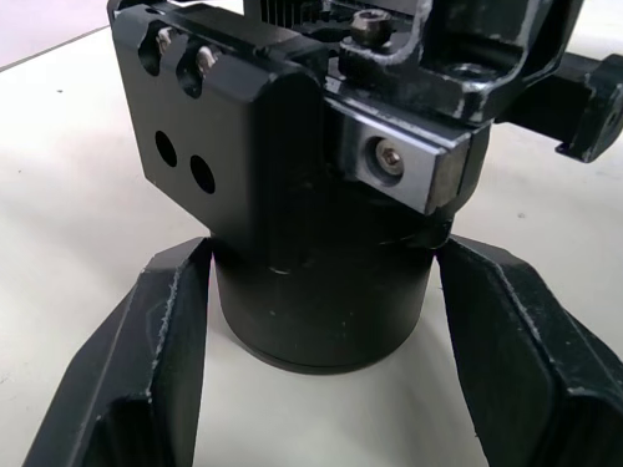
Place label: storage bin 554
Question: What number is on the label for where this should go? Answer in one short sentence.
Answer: The label gives bin number 554.

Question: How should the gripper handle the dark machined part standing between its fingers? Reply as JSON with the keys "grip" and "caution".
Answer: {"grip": "close both fingers evenly on the sides of the rounded lower body", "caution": "lift slowly and keep it upright, as the top may be heavy"}

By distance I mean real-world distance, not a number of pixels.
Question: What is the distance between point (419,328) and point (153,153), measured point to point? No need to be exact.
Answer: ~7 cm.

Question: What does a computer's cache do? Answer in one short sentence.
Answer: A cache keeps often-used data close at hand so the computer can get it faster.

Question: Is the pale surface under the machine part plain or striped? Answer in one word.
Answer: Plain

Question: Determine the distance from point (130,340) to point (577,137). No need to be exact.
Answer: ~7 cm.

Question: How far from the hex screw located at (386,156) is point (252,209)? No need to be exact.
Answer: ~2 cm.

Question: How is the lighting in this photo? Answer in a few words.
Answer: Bright, with soft shadows

